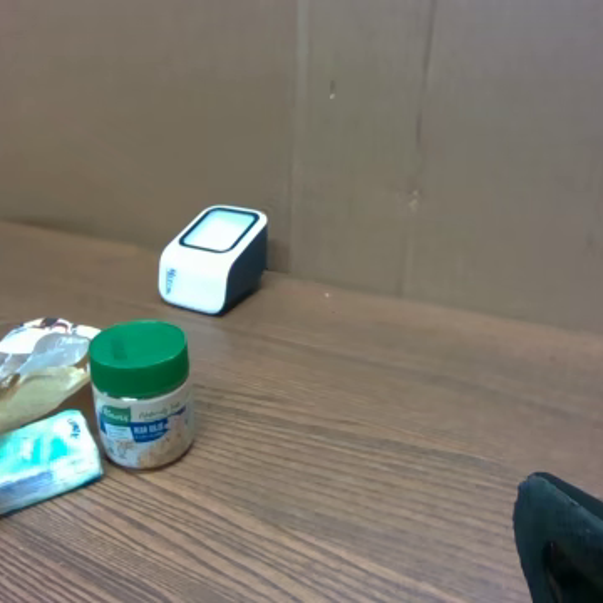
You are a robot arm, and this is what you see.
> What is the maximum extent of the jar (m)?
About 0.100 m
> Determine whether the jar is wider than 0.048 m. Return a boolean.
True
